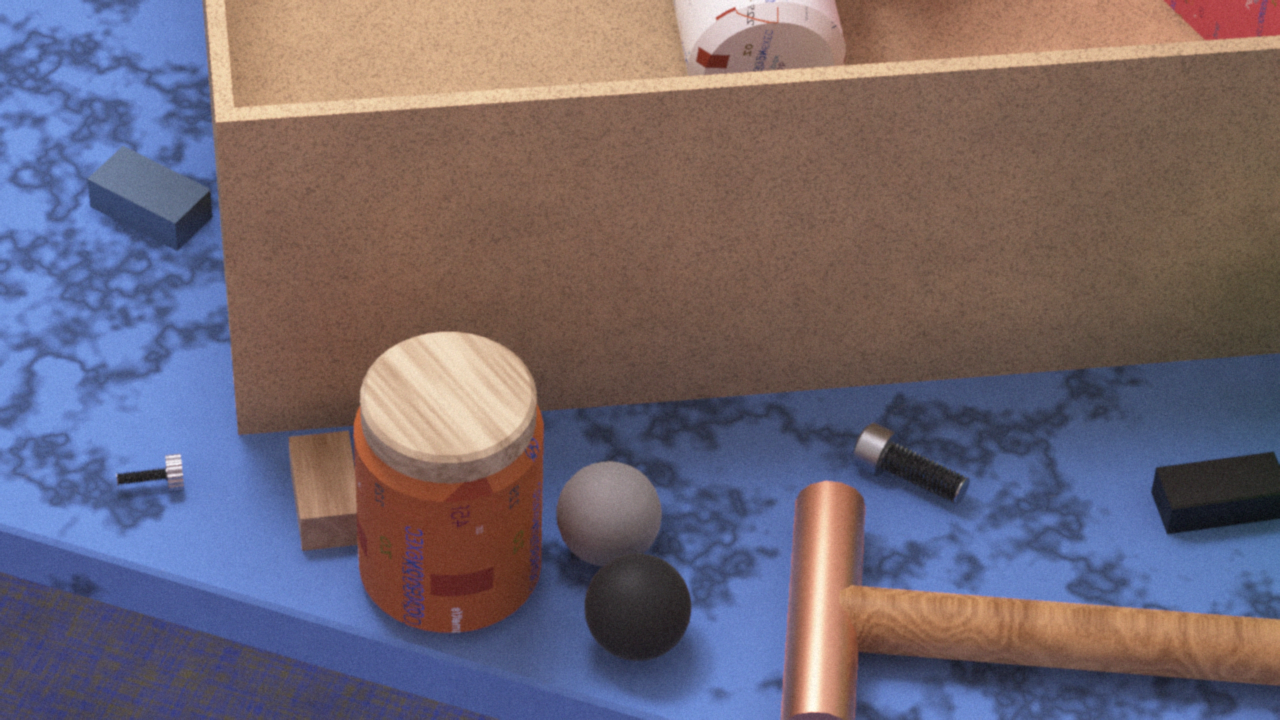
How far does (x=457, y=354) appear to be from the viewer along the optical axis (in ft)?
4.656

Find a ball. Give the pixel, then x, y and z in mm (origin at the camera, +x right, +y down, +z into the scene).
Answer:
(608,512), at (-12, 57, 1457)

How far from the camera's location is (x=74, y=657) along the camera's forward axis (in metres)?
2.330

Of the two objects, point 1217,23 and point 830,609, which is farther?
point 1217,23

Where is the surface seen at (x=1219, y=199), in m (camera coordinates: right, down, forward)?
(0.222, -0.062, 1.498)

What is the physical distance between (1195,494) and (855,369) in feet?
0.474

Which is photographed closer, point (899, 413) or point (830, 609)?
point (830, 609)

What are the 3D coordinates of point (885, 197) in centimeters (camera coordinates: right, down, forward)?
(9.3, -6.1, 147.3)

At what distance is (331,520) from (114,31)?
1.002ft

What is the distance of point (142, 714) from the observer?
90.67 inches

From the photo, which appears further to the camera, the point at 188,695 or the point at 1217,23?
the point at 188,695

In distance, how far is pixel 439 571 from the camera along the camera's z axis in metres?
1.427

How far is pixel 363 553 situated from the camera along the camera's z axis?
145.2 cm

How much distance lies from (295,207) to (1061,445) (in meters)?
0.321

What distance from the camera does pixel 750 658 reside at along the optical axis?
4.781 feet

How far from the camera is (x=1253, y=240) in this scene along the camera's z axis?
151.8 centimetres

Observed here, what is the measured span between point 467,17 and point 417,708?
723 mm

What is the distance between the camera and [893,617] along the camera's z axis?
144.2 centimetres
